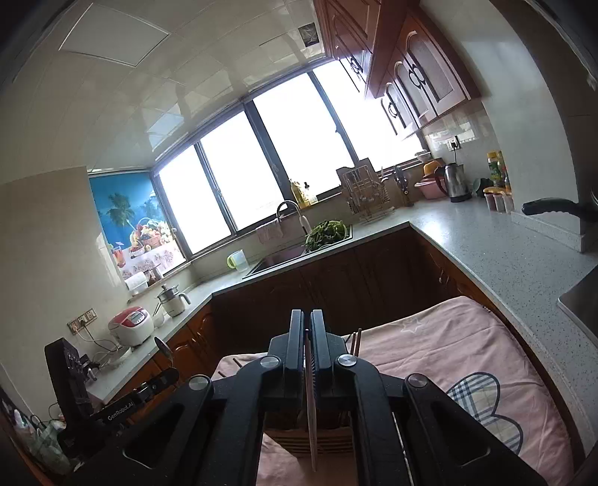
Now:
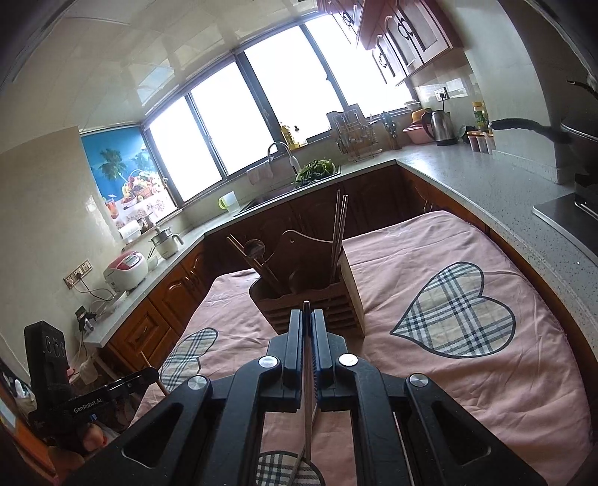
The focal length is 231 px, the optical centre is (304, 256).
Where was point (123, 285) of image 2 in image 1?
[128, 341]
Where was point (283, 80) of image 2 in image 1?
[292, 132]
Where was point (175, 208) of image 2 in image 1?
[183, 259]
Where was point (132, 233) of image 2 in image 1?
[139, 284]
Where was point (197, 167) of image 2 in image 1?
[206, 219]
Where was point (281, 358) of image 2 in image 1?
on the gripper
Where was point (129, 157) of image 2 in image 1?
[138, 204]
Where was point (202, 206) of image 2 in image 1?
[210, 261]
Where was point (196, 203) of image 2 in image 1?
[205, 257]
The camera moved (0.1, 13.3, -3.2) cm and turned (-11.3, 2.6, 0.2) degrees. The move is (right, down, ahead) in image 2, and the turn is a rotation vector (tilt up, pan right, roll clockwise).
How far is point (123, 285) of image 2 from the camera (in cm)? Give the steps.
In image 1: (128, 341)
Lens distortion: too large to triangulate
Estimated depth ~ 108.0 cm
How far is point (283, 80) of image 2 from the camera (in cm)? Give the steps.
In image 1: (292, 132)
Lens distortion: too large to triangulate
Estimated depth ~ 161.0 cm
